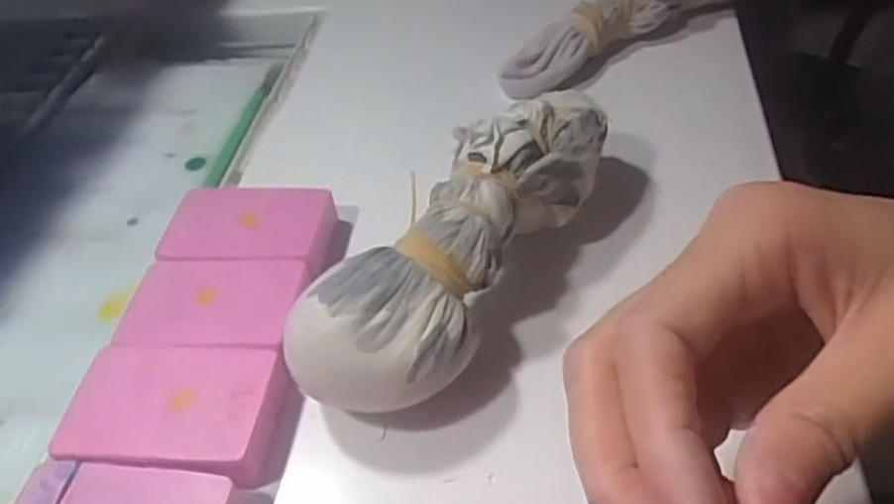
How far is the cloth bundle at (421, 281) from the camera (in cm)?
28.1
